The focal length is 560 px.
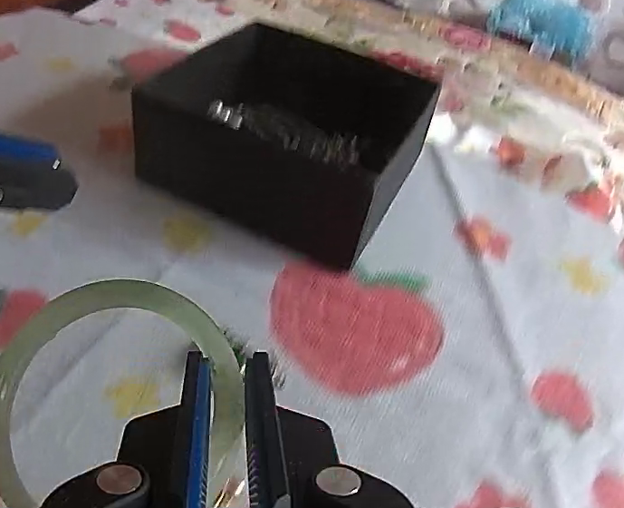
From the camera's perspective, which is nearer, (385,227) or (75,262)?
(75,262)

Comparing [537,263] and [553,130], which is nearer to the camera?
[537,263]

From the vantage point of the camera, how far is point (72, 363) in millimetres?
201

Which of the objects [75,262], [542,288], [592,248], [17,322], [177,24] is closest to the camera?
[17,322]

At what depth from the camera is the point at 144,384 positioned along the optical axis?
0.664 ft

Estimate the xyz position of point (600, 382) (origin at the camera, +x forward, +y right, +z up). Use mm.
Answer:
(244, 144, -63)

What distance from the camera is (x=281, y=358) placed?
0.224 meters

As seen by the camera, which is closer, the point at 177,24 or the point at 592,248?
the point at 592,248

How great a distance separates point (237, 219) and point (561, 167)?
0.691 metres

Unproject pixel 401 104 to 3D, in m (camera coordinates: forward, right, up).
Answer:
(0.322, 0.055, 0.088)

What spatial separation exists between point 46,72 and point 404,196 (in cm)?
27.0

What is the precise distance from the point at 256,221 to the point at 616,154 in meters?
1.068

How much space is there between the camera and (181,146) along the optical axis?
25.9 cm

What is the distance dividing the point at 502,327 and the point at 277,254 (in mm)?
116

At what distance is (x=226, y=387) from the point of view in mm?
129

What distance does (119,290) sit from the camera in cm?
13.8

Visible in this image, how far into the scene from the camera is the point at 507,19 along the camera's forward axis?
1.813m

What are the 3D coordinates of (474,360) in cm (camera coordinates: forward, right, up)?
(24.2, 7.4, -4.8)

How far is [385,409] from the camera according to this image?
0.216 metres

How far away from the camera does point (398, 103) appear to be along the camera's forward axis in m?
0.323

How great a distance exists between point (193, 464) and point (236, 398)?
0.044m

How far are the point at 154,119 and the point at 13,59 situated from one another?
0.687 ft

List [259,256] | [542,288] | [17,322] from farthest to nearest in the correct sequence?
[542,288], [259,256], [17,322]
